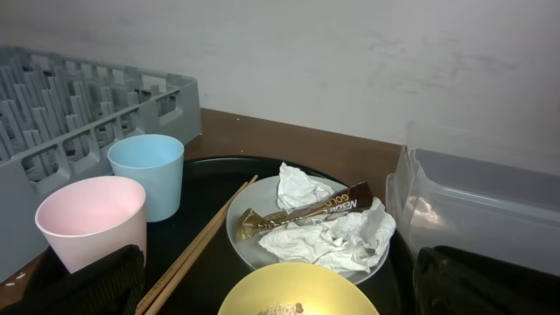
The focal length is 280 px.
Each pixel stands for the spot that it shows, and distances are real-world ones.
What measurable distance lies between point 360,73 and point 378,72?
3.4 cm

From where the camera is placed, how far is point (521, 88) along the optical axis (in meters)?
0.493

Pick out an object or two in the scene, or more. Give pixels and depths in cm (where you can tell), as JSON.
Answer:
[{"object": "pink cup", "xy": [90, 218], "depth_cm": 25.5}, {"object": "clear tub", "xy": [481, 210]}, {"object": "yellow bowl", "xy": [297, 293], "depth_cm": 24.0}]

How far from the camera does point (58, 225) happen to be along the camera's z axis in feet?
0.744

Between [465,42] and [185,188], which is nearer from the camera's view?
[185,188]

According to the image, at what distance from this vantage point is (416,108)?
55.5 centimetres

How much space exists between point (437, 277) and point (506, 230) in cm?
25.8

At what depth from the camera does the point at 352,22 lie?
51.8 cm

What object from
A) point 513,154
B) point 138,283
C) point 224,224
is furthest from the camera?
point 513,154

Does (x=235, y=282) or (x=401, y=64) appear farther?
(x=401, y=64)

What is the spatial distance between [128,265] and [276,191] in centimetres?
31.3

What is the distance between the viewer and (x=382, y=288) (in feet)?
0.928

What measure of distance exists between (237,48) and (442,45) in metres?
0.388

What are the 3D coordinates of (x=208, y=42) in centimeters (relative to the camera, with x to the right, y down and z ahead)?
(-14.7, -24.3, 60.3)

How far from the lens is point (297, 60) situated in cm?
57.4

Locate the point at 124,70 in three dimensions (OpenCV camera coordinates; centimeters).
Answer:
(-30.2, -17.0, 55.8)

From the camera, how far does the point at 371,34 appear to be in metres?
0.518

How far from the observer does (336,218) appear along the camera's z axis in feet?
1.056
